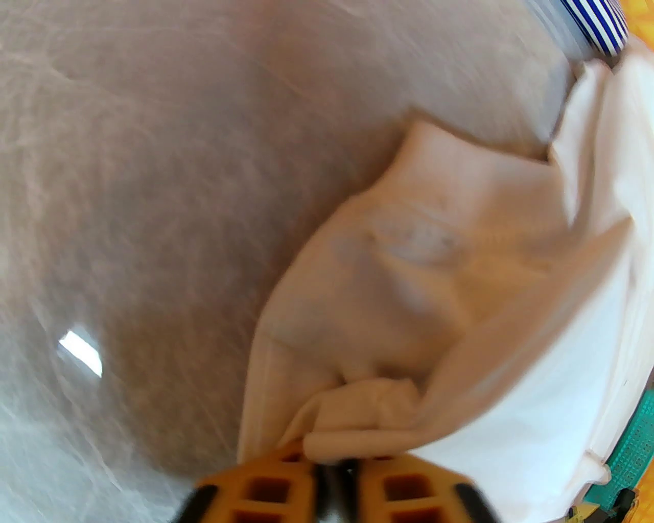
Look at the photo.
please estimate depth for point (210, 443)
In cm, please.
Close to 8.2 cm.

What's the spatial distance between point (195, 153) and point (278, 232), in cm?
That's roughly 2.7 cm.

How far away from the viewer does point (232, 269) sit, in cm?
Roughly 7.6 cm from the viewpoint.

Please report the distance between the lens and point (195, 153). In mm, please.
Its depth is about 67 mm.

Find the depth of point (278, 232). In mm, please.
Close to 78 mm.

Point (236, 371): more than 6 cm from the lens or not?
yes

